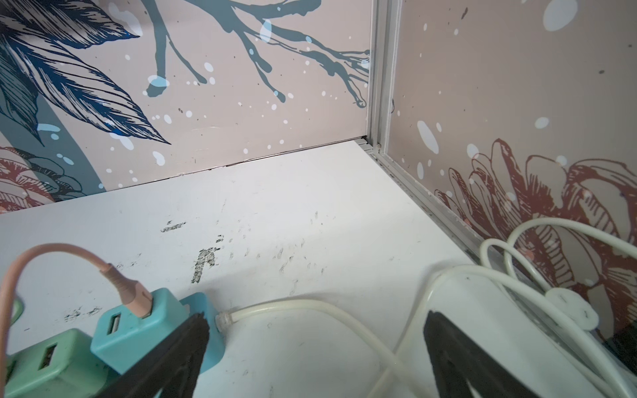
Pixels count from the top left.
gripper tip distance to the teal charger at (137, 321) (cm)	11.9
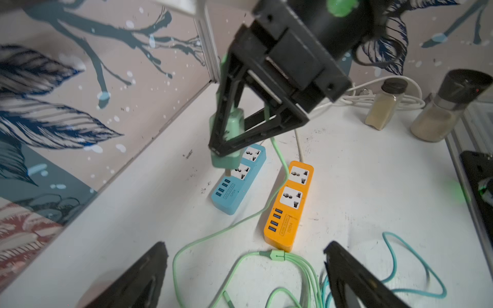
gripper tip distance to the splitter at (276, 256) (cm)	21.9
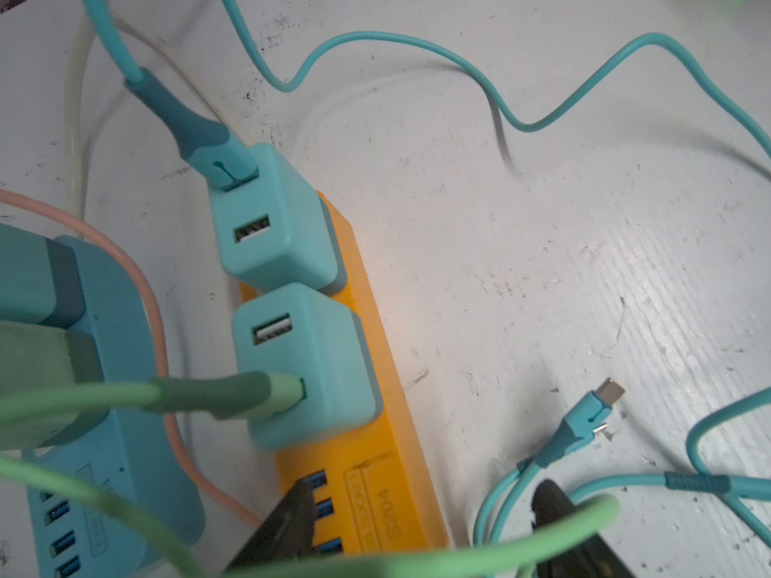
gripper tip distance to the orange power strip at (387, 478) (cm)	4.0
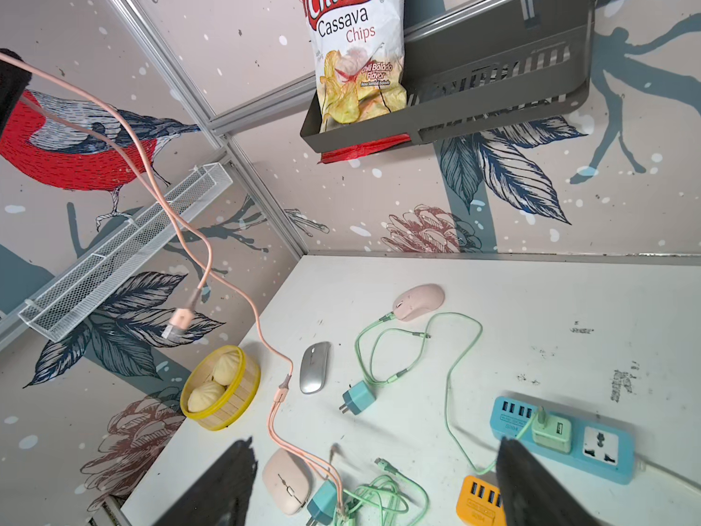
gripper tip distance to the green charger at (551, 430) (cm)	36.2
